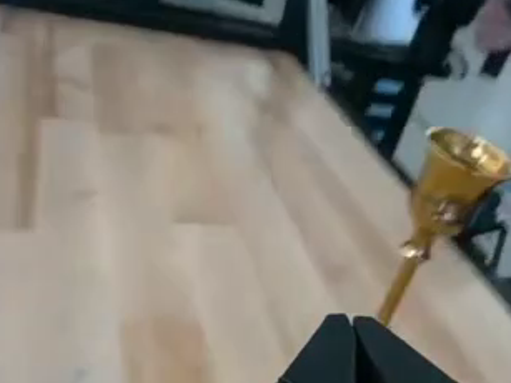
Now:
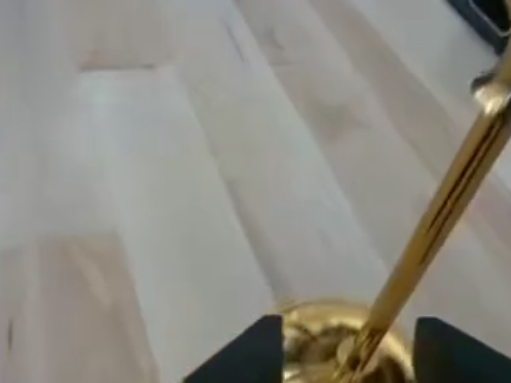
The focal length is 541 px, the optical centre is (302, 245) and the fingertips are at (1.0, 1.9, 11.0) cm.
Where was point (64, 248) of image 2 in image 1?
[167, 326]
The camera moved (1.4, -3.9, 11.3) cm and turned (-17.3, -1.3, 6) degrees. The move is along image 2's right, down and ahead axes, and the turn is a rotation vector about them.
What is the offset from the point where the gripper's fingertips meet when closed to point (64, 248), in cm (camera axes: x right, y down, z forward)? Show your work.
Match in image 1: (167, 326)
Lens distortion: small
Without the rotation = (167, 326) rotated by (17.3, 1.3, -6) degrees = (181, 175)
Disparity in x = 181 − 64 = 117 px
Pixels from centre = 181 − 302 = -121 px
Depth = (focal length × move right − pixels from centre × move ahead) ÷ disparity = (541 × 1.4 − (-121) × 11.3) ÷ 117 = (757.4 − (-1367.3)) ÷ 117 = 2124.7 ÷ 117 = 18.2 cm
Right of the camera = (x − centre x) × depth ÷ focal length = (64 − 302) × 18.2 ÷ 541 = -8.0 cm
Down from the camera = (y − centre y) × depth ÷ focal length = (248 − 245) × 18.2 ÷ 541 = 0.1 cm
From the fingertips = (right, down, depth) − fingertips = (-8.0, 0.1, 18.2) − (1.0, 1.9, 11.0) = (-9.0, -1.8, 7.2) cm
If I closed now, would that point be between the fingertips? no
